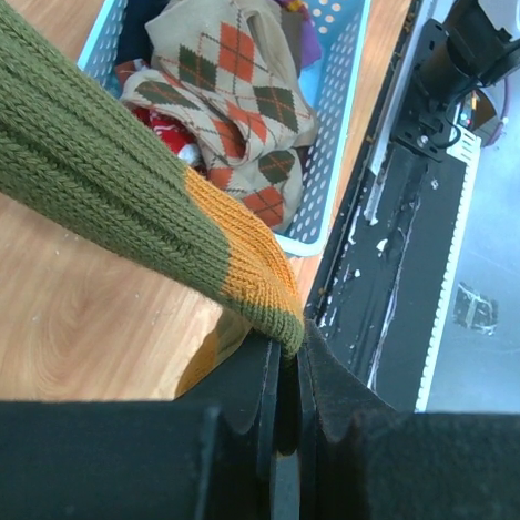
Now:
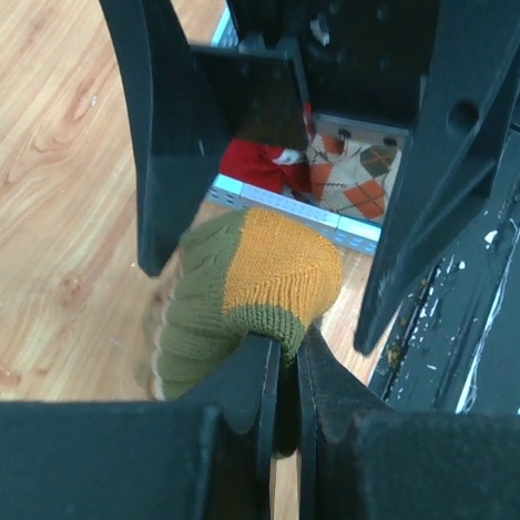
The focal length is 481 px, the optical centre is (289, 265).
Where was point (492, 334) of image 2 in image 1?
[388, 340]
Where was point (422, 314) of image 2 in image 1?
[322, 323]
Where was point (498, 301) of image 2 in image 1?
[391, 307]
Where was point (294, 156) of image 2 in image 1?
[189, 159]
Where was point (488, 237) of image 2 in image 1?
[379, 246]
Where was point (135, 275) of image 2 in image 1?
out of view
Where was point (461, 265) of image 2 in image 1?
[356, 273]
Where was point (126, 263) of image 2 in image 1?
out of view
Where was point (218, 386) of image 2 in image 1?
on the gripper
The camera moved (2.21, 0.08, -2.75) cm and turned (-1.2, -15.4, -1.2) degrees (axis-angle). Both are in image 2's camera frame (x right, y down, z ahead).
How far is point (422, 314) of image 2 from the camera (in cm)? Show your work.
Match in image 1: (322, 323)
Lens distortion: small
Without the rotation = (322, 323) rotated by (1.2, 15.4, 1.2) degrees = (456, 318)
Parallax in x = 456 - 422 = 34 px
Pixels from centre = 456 - 289 = 167 px
Depth = (focal length * move right - pixels from centre * move ahead) / parallax = (481 * 2.21 - 167 * (-2.75)) / 34 = (1063.01 - (-459.25)) / 34 = 1522.26 / 34 = 44.8 cm
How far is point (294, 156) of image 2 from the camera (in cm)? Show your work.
Match in image 1: (189, 159)
Lens distortion: small
Without the rotation = (189, 159) rotated by (1.2, 15.4, 1.2) degrees = (322, 150)
Parallax in x = 322 - 294 = 28 px
Pixels from centre = 322 - 289 = 33 px
Depth = (focal length * move right - pixels from centre * move ahead) / parallax = (481 * 2.21 - 33 * (-2.75)) / 28 = (1063.01 - (-90.75)) / 28 = 1153.76 / 28 = 41.2 cm
